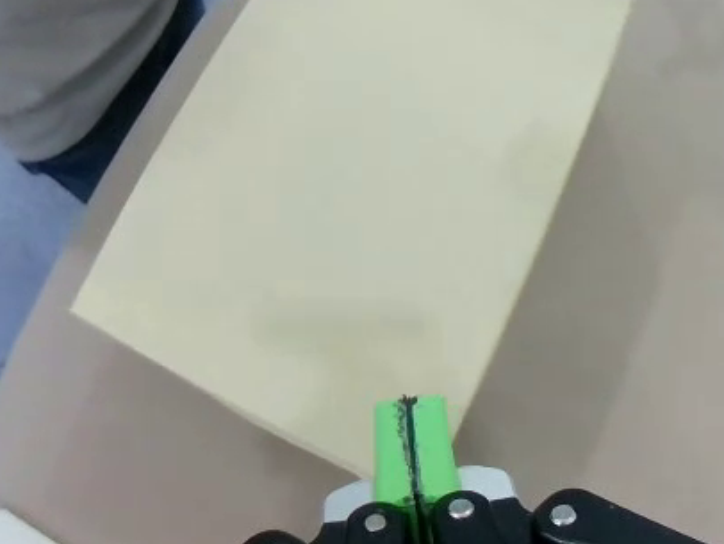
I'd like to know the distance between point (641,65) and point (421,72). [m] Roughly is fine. ~0.24 meters.
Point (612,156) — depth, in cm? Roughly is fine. ~47 centimeters.
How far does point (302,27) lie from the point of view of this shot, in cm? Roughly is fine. ~36 centimeters.
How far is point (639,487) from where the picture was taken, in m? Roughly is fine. ~0.43 meters.
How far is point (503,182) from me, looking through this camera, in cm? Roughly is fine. ~35 centimeters.
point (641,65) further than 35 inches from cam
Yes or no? No.
